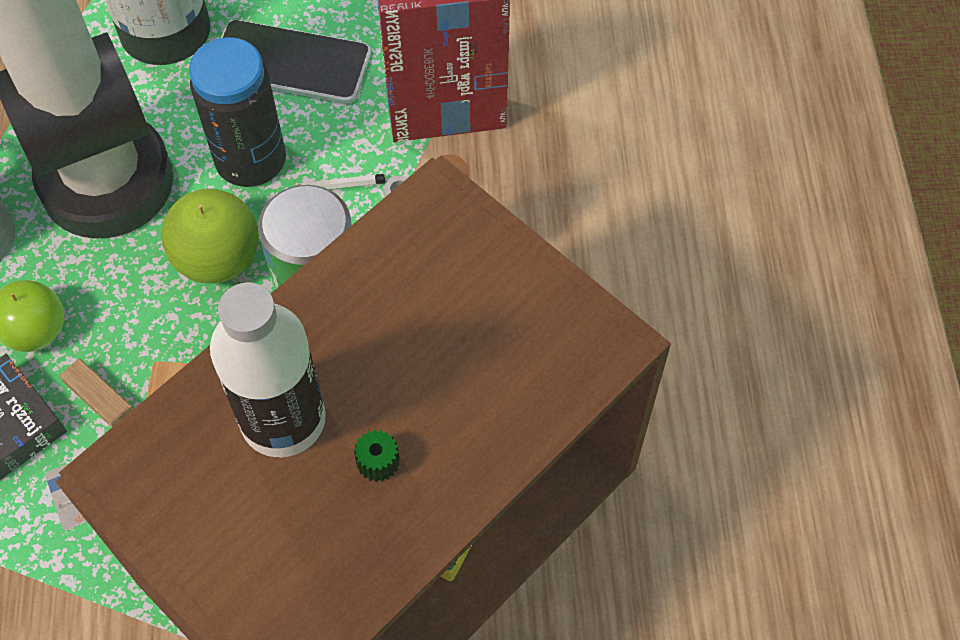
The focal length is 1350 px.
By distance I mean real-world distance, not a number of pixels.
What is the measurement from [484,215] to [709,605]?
1.170 feet

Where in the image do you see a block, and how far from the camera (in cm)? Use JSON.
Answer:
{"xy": [95, 392], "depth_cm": 110.0}

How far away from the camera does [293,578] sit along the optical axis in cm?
81.3

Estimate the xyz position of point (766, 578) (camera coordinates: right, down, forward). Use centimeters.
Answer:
(22.3, 20.1, 104.7)

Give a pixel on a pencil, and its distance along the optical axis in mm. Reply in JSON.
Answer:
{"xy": [349, 181], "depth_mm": 1206}

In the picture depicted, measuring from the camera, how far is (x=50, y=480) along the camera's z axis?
1.084 metres

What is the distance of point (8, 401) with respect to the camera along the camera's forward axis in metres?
1.088

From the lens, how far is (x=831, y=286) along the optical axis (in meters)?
1.166

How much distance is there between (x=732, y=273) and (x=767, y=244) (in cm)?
4.4

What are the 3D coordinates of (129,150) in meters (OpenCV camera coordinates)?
(-0.302, -0.146, 1.158)

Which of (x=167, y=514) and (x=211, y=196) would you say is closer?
(x=167, y=514)

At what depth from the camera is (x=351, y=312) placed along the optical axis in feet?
2.940

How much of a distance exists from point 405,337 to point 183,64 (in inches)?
20.46

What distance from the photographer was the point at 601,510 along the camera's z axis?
42.24 inches

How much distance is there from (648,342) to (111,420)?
46.2 cm

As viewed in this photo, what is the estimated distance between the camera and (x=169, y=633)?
1.028 m

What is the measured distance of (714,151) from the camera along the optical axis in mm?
1231

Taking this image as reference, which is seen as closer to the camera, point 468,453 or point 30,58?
point 468,453

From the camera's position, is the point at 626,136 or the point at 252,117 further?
the point at 626,136
